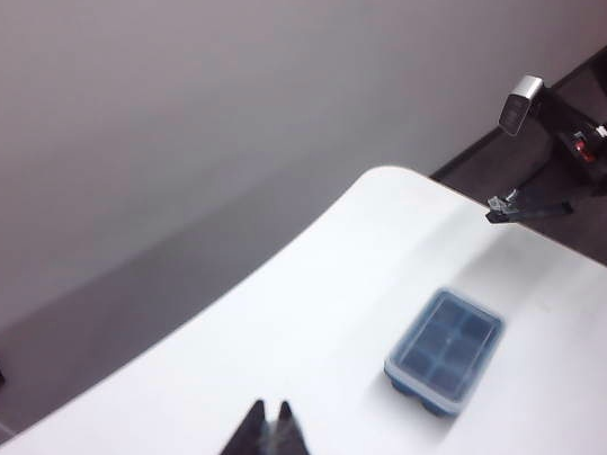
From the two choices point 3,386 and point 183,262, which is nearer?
point 3,386

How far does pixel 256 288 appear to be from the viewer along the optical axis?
509 millimetres

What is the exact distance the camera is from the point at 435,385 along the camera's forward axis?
398 millimetres

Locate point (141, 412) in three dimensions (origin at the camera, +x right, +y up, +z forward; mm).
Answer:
(-126, -144, 408)

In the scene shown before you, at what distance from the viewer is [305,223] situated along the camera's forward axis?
130.2 centimetres

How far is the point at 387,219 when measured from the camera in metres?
0.603

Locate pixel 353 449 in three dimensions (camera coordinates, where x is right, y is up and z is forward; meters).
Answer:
(0.038, -0.168, 0.392)

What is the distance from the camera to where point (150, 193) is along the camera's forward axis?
0.871 metres

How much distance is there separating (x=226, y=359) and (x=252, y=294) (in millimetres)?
76

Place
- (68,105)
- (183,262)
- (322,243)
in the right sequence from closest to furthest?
1. (322,243)
2. (68,105)
3. (183,262)

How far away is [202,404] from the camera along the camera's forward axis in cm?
41.5

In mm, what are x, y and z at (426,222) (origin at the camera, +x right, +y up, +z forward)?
(146, 6, 602)

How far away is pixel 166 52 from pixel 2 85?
0.229m

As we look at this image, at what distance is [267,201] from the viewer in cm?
113.4

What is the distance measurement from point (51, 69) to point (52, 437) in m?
0.457

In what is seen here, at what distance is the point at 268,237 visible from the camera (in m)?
1.207

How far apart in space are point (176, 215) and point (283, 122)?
11.32 inches

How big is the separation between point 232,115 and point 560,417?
2.314 feet

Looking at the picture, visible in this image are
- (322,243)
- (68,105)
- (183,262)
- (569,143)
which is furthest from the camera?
(183,262)

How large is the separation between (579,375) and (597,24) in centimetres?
247.5

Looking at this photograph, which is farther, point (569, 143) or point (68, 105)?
point (68, 105)

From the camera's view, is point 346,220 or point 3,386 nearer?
point 346,220

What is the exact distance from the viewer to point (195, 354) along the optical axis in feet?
1.476
